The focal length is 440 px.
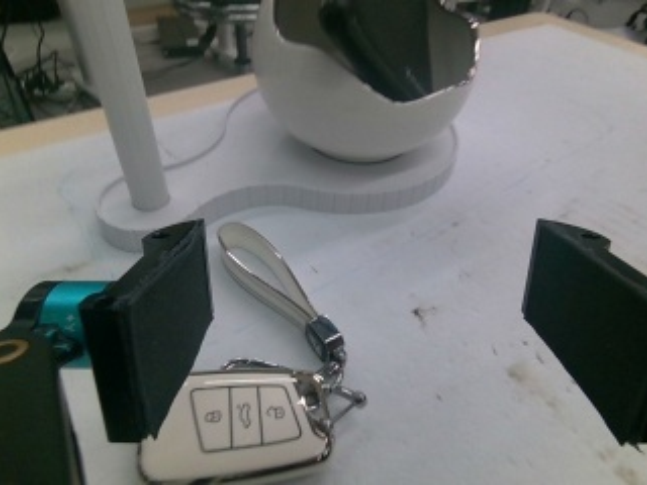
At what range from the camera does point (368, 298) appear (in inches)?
8.70

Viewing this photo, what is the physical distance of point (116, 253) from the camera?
0.762ft

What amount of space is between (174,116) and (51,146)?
0.280 ft

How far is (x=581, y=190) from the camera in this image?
0.298m

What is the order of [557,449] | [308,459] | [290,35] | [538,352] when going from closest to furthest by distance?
1. [308,459]
2. [557,449]
3. [538,352]
4. [290,35]

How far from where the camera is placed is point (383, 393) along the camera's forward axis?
185 millimetres

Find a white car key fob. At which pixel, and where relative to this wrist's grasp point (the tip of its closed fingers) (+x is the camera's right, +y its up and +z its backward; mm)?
(243, 419), offset (-39, -55, -41)

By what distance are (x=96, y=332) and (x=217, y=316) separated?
141 millimetres

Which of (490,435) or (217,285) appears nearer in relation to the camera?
(490,435)

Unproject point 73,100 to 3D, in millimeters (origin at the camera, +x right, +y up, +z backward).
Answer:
(-907, 519, -1598)

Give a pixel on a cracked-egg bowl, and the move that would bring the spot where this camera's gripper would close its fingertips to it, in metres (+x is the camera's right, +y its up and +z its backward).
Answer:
(354, 112), offset (0.005, 0.077, -0.119)

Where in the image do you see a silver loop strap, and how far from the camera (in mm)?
(263,267), 226 mm

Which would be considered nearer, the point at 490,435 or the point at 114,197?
the point at 490,435

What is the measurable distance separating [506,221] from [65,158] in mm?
289

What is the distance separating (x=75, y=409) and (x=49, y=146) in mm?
208

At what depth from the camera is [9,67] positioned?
1277 mm

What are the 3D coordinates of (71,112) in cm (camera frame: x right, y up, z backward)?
(-88.1, 45.7, -154.0)

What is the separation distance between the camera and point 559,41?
518mm

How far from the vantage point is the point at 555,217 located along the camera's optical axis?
0.906ft

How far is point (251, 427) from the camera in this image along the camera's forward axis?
0.502ft
